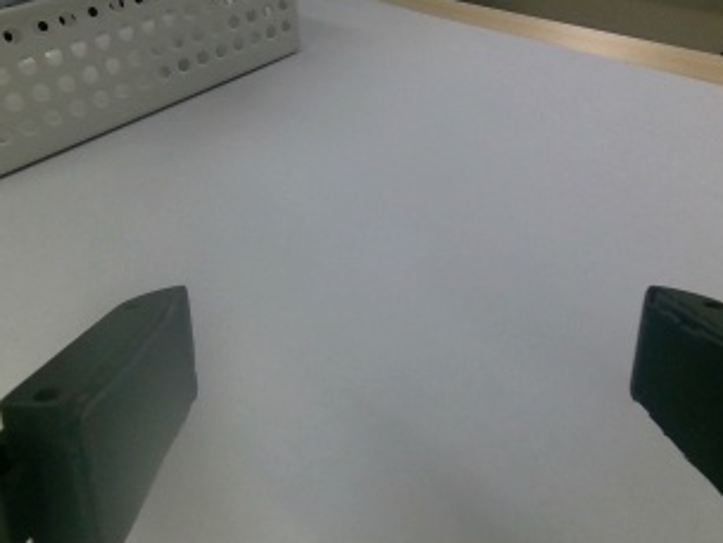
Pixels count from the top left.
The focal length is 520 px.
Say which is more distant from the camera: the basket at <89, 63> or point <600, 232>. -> basket at <89, 63>
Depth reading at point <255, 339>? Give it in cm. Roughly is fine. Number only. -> 20
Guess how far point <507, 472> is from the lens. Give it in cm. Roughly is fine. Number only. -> 16
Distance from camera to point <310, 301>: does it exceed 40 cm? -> No
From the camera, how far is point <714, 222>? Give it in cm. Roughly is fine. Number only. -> 23
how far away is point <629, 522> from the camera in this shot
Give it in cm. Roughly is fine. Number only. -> 14
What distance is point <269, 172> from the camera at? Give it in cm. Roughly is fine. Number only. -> 29
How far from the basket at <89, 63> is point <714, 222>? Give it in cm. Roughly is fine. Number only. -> 35
